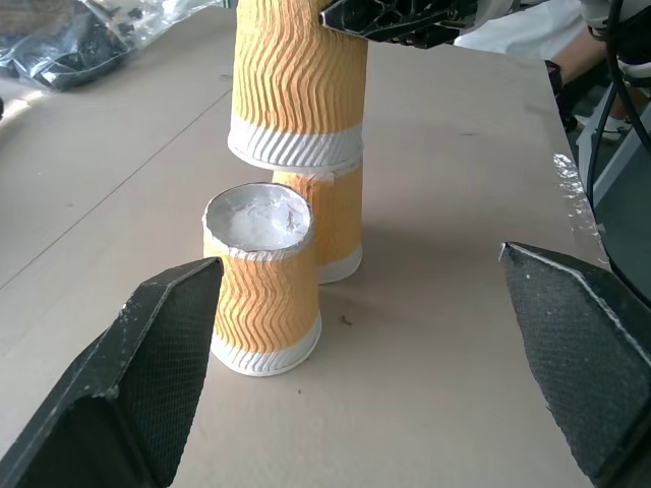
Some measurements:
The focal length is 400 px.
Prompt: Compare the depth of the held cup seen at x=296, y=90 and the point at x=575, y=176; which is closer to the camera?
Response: the held cup seen at x=296, y=90

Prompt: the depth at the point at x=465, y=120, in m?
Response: 0.446 m

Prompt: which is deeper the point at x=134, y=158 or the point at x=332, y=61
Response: the point at x=134, y=158

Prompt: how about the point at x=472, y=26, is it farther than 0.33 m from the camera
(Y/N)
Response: N

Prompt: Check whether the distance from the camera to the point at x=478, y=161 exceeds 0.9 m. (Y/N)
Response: N

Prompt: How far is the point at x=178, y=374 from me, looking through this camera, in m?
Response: 0.072 m

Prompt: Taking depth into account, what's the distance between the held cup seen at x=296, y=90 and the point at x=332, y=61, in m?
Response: 0.020 m

